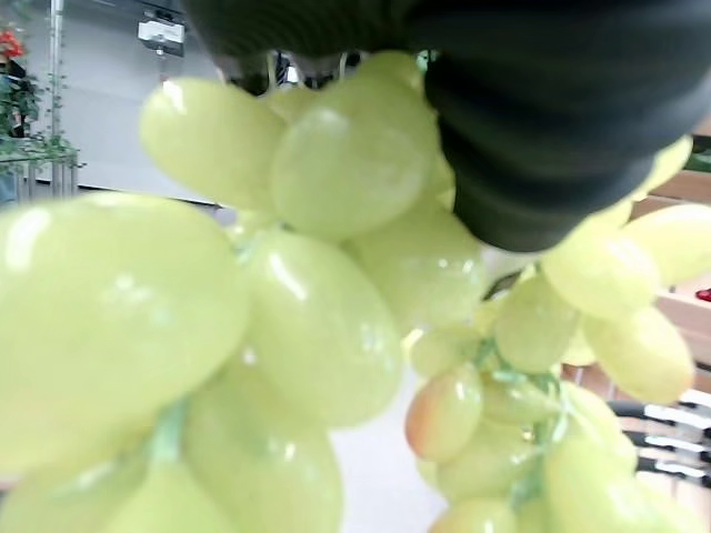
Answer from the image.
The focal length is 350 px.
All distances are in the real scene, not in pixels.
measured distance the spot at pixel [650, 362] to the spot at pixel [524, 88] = 84 mm
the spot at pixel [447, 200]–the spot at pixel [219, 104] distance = 50 mm
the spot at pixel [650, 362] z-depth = 92 mm
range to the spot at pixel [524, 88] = 48 mm
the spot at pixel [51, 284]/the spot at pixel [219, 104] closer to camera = the spot at pixel [51, 284]
